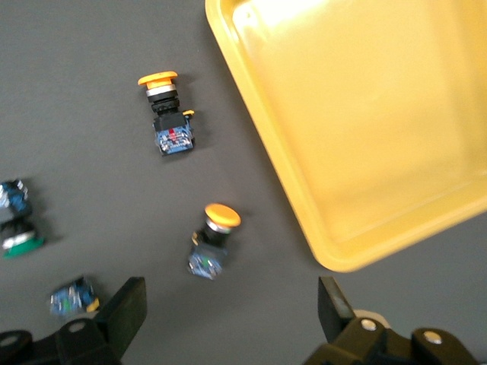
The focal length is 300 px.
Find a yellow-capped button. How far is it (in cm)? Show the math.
Location: (221, 214)
Endpoints: (204, 209), (241, 221)
Apparent size = sqrt((241 - 204)^2 + (221 - 209)^2) = 39 px
True size: about 4.2 cm
Depth = focal length * true size / apparent size = 300 * 4.2 / 39 = 32.3 cm
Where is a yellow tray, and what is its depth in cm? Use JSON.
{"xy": [364, 91], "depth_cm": 31.8}
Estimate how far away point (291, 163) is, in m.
0.31
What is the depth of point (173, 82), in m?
0.31
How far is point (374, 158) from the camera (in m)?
0.34
